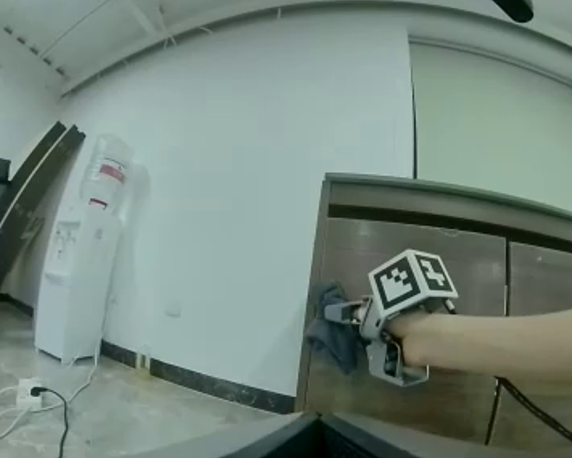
<question>How far is the point at 234,265 from where the picture was taken? Report lengths in inches.</question>
<answer>42.7</answer>
<question>What's the depth of the point at 136,116 in this frame? Report lengths in inches.</question>
<answer>68.7</answer>
<question>From this vantage point, how far off is the point at 392,154? Report lengths in inches.</question>
<answer>43.1</answer>
<question>Does the camera see the point at 442,244 at a greater distance than the point at 107,144? Write 1 for yes and 0 for no.</question>
<answer>0</answer>
